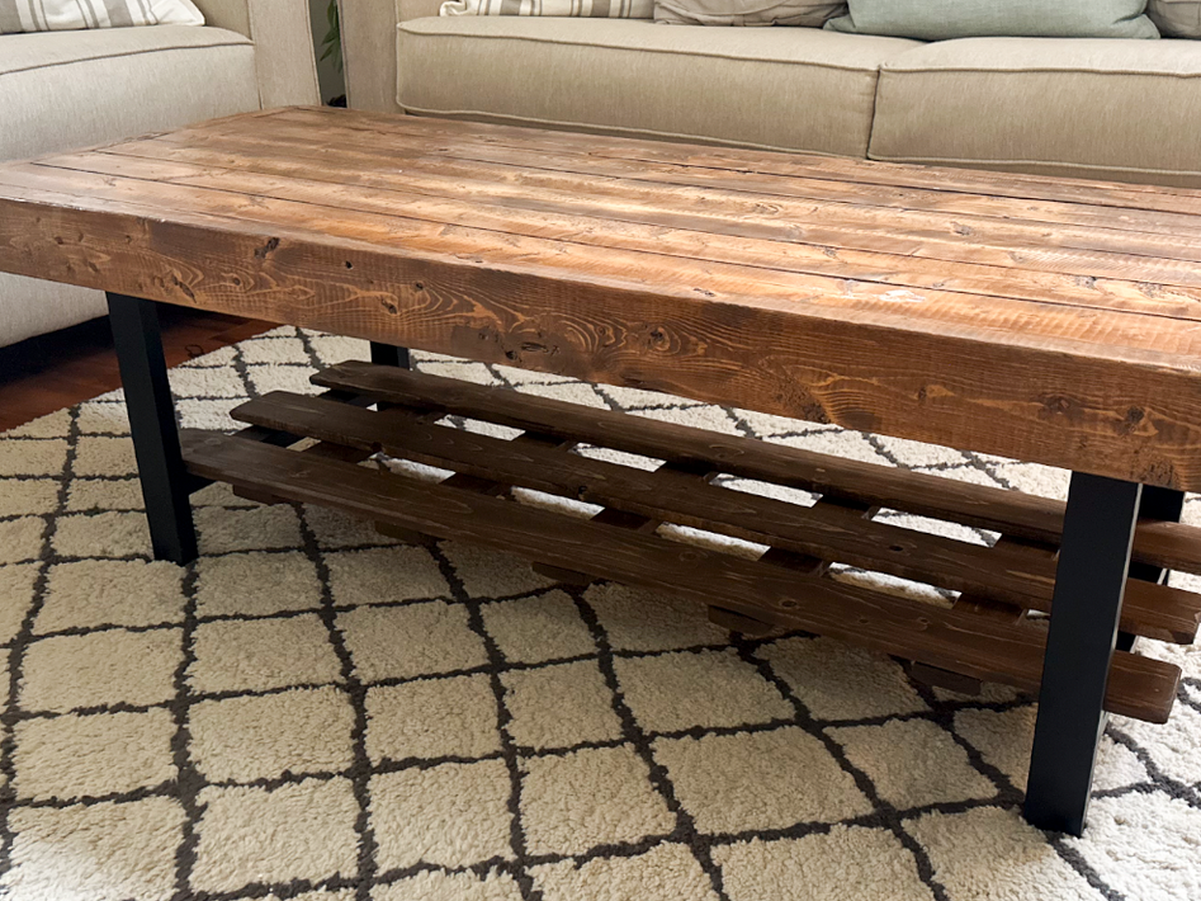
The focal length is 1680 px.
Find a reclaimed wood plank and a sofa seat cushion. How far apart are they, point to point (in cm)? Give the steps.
Reclaimed wood plank: pixel (665, 273), depth ≈ 150.3 cm
Sofa seat cushion: pixel (646, 79), depth ≈ 250.6 cm
Gap in the image plane ≈ 38.1 cm
Depth gap = 250.6 - 150.3 = 100.3 cm
Total distance = √(gap in the image plane² + depth gap²) = √(38.1² + 100.3²) = 107.3 cm
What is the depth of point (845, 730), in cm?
167.1
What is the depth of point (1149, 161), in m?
2.215
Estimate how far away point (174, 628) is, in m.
1.814
